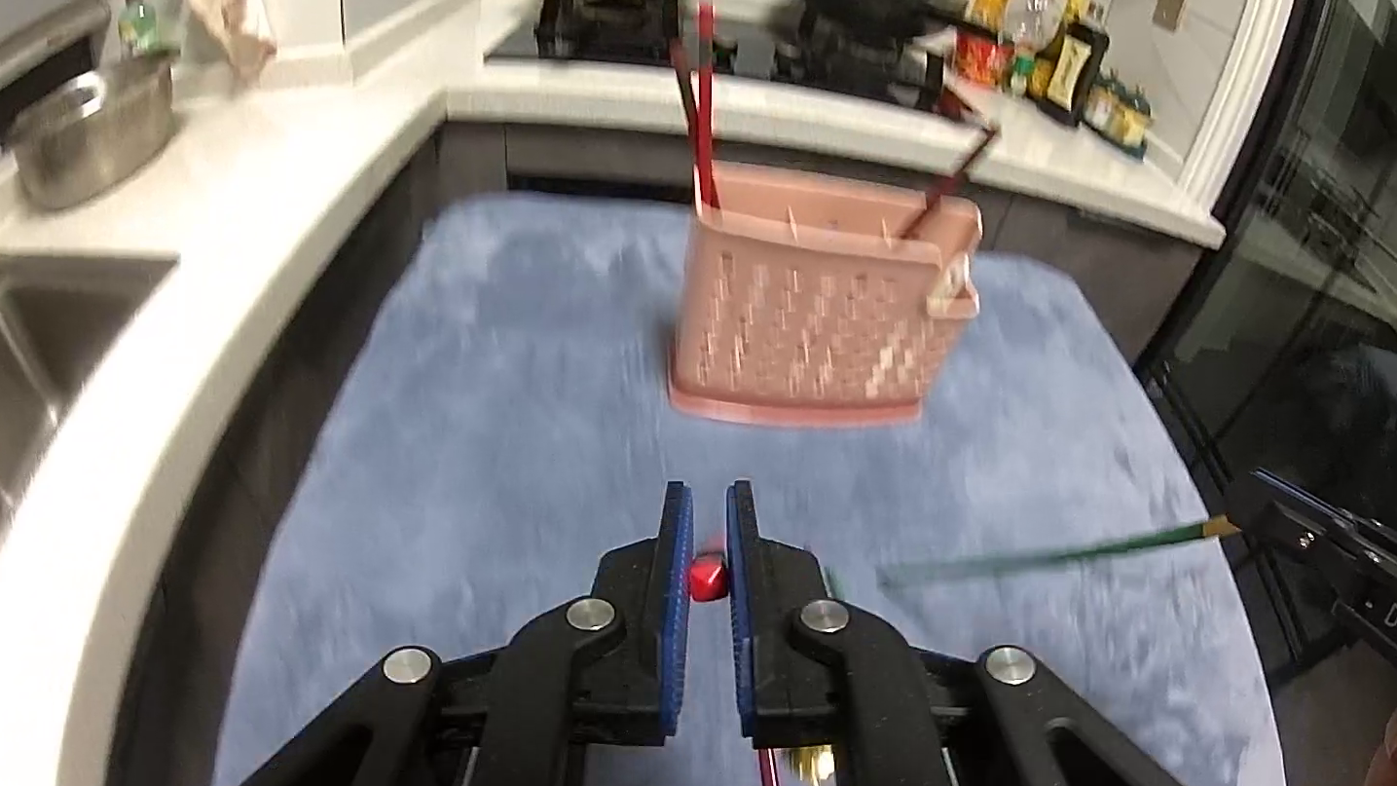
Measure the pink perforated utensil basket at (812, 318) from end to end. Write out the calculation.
Real span ≈ 16.4 cm
Edges: (811, 424), (847, 182)
Span in pixels = √((847 - 811)² + (424 - 182)²) = 245 px
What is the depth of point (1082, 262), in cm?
87.8
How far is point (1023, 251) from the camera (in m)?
0.861
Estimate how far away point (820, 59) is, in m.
0.888
